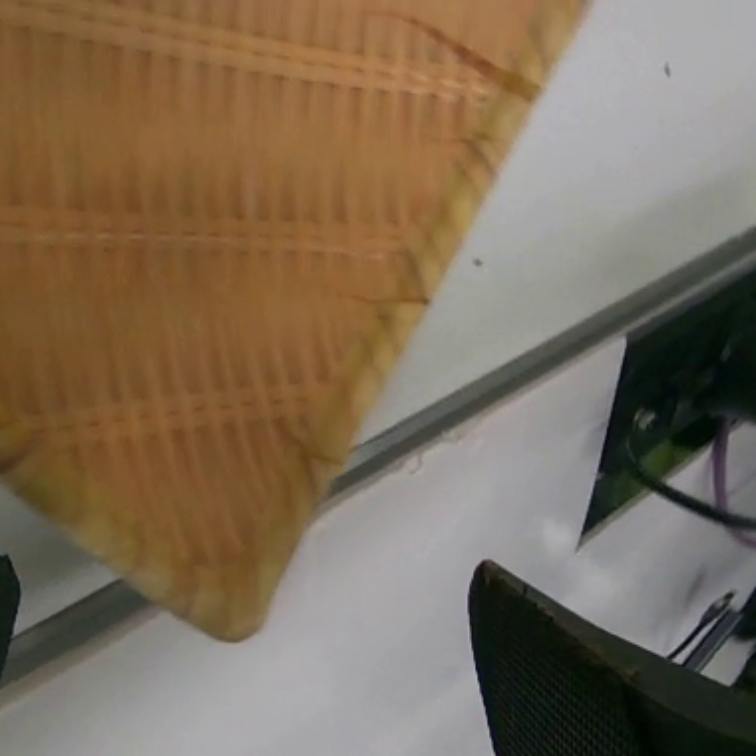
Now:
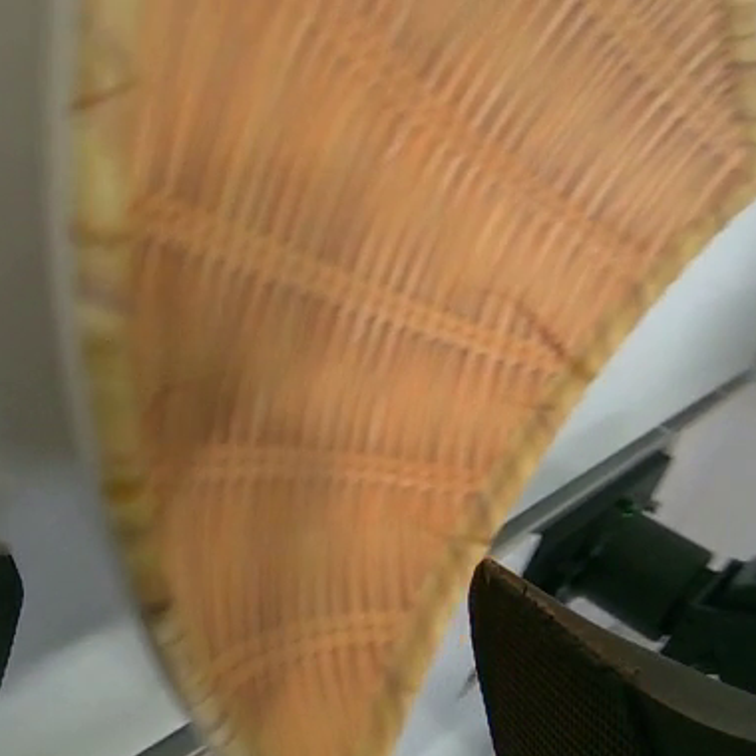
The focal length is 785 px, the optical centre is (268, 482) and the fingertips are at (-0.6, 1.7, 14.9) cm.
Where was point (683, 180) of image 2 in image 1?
out of view
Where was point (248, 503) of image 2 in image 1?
[72, 272]
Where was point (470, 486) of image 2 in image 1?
[395, 242]
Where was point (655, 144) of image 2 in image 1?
out of view
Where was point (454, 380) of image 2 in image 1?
[350, 126]
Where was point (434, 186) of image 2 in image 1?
out of view
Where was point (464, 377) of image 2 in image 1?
[362, 119]
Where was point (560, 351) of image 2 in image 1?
[486, 68]
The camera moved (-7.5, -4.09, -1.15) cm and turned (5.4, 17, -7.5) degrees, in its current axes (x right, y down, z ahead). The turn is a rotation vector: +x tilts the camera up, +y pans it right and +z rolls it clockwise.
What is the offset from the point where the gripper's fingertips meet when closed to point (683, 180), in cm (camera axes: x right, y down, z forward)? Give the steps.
Match in image 1: out of view, so can't triangulate
Estimated depth ≈ 21.0 cm
Right of the camera ≈ 11.2 cm
Down from the camera ≈ -8.2 cm
Offset = (right, down, depth) − fingertips = (11.2, -8.2, 21.0) − (-0.6, 1.7, 14.9) = (11.8, -9.9, 6.1) cm
Would the fingertips close on that exact spot? no
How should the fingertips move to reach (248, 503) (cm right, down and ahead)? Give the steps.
Match in image 1: (72, 272)
Lens distortion: small
Without the rotation = (72, 272) rotated by (-5.4, -17, 7.5) degrees = (-166, 287)
Shift in x = -166 − 248 = -414 px
Pixels from centre = -166 − 268 = -434 px
Depth = (focal length × move right − pixels from centre × move ahead) / shift = (785 × (-7.5) − (-434) × (-1.15)) / (-414) = (-5887.5 − 499.1) / (-414) = -6386.6 / (-414) = 15.4 cm
Right of the camera = (x − centre x) × depth / focal length = (248 − 268) × 15.4 / 785 = -0.4 cm
Down from the camera = (y − centre y) × depth / focal length = (503 − 482) × 15.4 / 785 = 0.4 cm
Offset = (right, down, depth) − fingertips = (-0.4, 0.4, 15.4) − (-0.6, 1.7, 14.9) = (0.2, -1.3, 0.5) cm
Would the fingertips close on that exact spot? maybe
